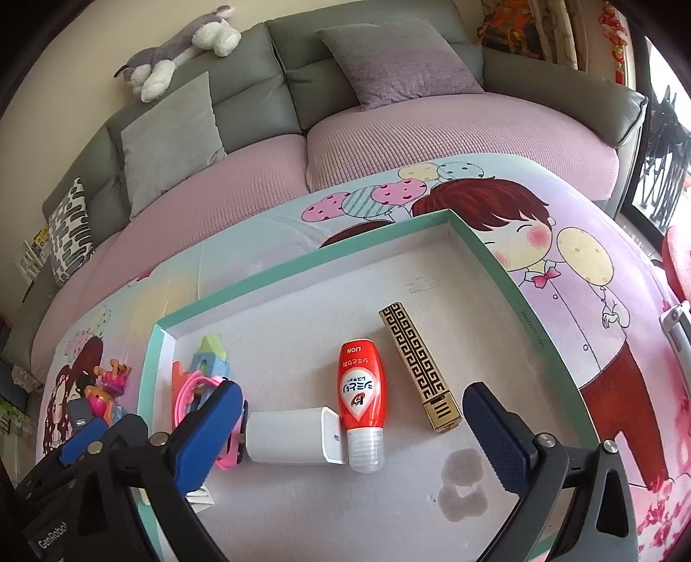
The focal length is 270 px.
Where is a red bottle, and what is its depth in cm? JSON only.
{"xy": [361, 381], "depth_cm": 14.0}
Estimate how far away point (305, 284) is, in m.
0.218
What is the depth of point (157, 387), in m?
0.187
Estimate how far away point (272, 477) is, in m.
0.136
